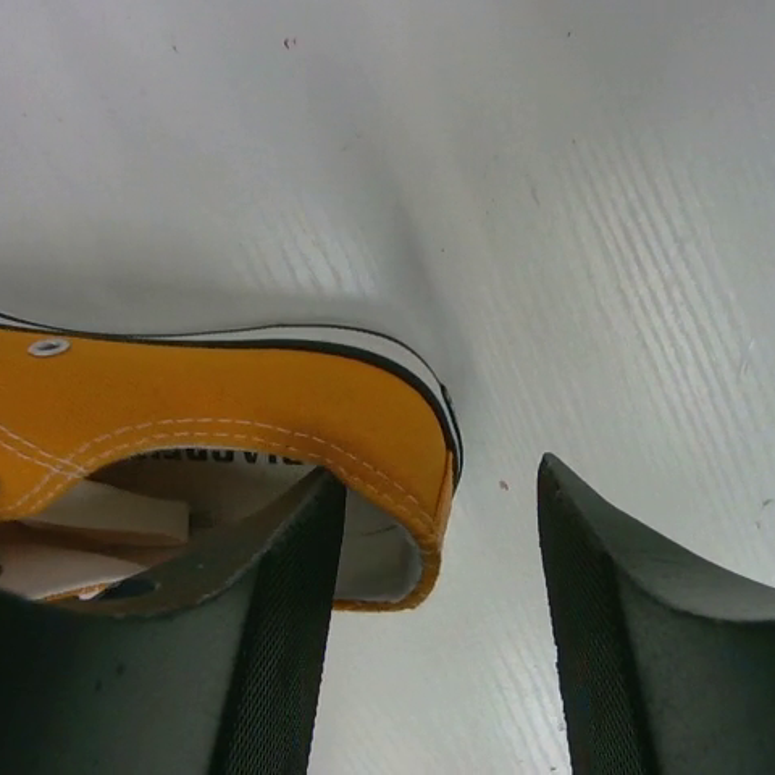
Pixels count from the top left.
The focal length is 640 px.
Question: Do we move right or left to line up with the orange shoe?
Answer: Left.

